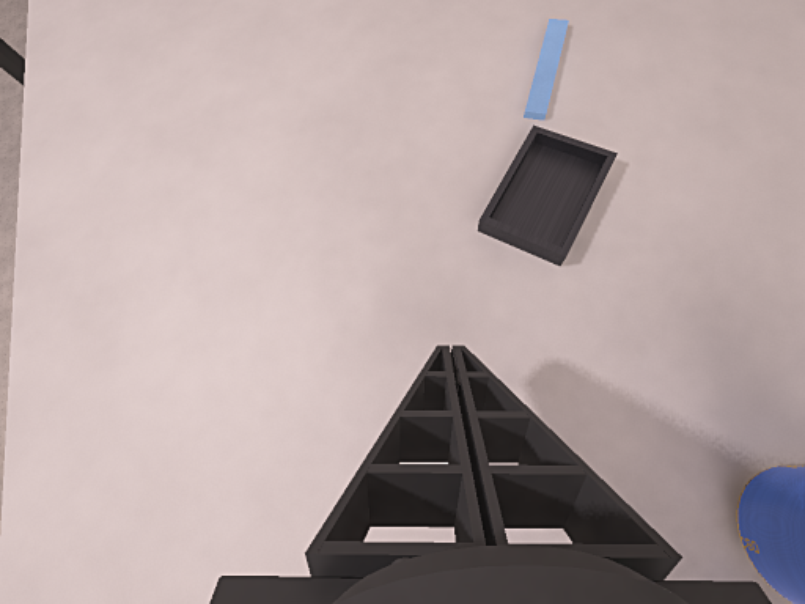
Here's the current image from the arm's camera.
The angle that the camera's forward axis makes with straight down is 20 degrees.
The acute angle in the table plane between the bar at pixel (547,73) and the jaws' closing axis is 73 degrees.
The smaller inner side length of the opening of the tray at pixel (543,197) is 4 cm.
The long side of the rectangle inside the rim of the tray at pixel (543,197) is 6 cm.
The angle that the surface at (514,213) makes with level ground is 0 degrees.
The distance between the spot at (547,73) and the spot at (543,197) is 9 cm.
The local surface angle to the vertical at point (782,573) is 0 degrees.
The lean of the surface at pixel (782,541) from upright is 0 degrees.
